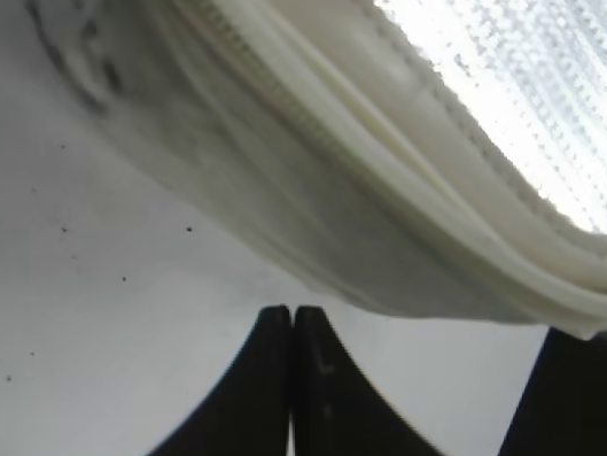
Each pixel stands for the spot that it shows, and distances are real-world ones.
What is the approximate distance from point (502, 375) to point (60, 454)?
191 millimetres

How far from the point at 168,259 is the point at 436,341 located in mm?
126

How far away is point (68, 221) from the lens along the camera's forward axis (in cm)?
20.0

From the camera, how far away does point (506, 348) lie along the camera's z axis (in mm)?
276

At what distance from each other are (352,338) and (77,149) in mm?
134

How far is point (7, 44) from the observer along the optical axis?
0.636ft

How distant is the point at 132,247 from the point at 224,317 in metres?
0.045

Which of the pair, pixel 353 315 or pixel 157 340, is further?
pixel 353 315

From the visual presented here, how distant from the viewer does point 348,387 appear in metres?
0.087

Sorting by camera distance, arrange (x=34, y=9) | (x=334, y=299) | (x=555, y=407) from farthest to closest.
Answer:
(x=555, y=407), (x=334, y=299), (x=34, y=9)

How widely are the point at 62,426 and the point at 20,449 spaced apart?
0.014m

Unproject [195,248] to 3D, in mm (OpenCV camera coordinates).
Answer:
(-42, 8, 218)

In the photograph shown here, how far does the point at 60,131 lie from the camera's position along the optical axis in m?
0.200

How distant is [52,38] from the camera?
0.199 m

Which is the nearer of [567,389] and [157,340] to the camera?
[157,340]

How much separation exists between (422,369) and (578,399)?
0.302ft

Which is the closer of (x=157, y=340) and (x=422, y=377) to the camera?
(x=157, y=340)

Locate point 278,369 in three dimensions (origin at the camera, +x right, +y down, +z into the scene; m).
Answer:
(-0.004, 0.022, 0.092)

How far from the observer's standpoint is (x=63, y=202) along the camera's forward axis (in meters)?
0.200

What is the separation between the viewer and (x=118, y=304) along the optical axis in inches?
8.11

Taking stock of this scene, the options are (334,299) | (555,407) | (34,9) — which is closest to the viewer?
(34,9)

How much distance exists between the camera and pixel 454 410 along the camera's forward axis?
0.262 metres

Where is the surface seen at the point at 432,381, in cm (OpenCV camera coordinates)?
(5.6, 6.7, 25.8)
